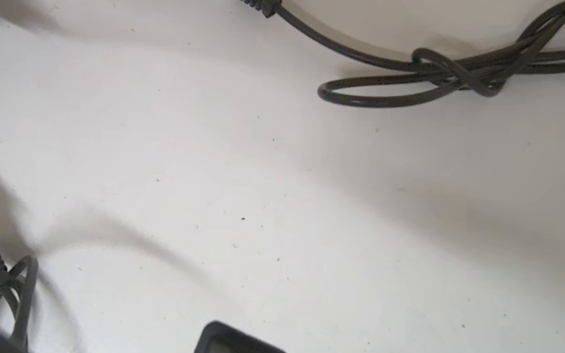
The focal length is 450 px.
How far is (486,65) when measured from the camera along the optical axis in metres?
0.25

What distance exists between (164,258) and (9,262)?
0.09 meters

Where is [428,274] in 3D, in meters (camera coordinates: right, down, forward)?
(0.072, 0.046, 0.235)

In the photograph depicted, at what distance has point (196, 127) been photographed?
25.3cm

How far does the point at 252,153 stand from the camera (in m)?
0.25

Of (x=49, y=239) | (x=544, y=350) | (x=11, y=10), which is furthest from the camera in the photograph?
(x=11, y=10)

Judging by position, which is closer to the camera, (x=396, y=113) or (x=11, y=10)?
(x=396, y=113)

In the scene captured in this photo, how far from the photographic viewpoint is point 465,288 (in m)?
0.23

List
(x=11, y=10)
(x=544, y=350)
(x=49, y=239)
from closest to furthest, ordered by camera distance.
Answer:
(x=544, y=350) → (x=49, y=239) → (x=11, y=10)

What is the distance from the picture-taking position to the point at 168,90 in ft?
0.85

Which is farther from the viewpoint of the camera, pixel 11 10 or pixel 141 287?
pixel 11 10

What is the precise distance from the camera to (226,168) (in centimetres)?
24.9

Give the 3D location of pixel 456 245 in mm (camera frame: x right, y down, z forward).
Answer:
(86, 33, 237)

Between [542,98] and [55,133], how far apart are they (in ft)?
0.88

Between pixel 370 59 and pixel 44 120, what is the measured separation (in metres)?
0.19

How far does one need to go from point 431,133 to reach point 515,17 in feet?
0.24

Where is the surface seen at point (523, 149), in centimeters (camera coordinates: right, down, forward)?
(12.0, -1.3, 24.3)

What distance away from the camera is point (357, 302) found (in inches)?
9.21

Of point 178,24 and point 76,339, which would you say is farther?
point 178,24

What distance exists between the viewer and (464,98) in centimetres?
24.9

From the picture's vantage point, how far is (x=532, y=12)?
0.838 feet

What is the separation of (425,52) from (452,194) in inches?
2.78

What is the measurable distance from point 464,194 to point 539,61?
75 millimetres
